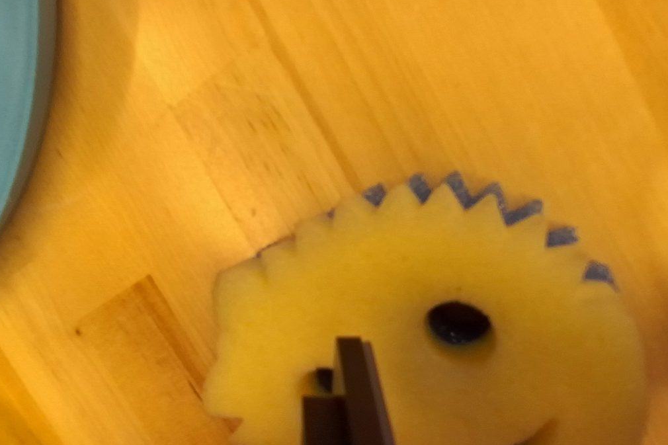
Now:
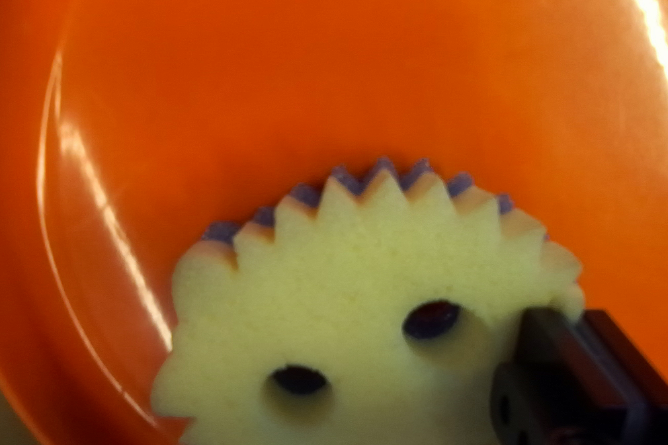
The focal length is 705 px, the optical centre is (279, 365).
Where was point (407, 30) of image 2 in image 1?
out of view
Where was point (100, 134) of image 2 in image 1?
out of view
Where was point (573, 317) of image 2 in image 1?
on the gripper
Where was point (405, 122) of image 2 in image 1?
out of view
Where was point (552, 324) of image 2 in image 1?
on the gripper
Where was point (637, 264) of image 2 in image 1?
out of view
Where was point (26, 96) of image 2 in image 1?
out of view
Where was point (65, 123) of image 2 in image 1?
out of view
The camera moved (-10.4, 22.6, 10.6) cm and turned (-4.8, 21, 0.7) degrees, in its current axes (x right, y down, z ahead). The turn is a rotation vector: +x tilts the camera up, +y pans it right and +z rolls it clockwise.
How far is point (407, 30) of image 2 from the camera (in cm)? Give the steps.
Match in image 1: out of view, so can't triangulate
Depth ≈ 17.2 cm
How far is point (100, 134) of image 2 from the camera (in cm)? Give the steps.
Match in image 1: out of view, so can't triangulate
Depth ≈ 18.0 cm
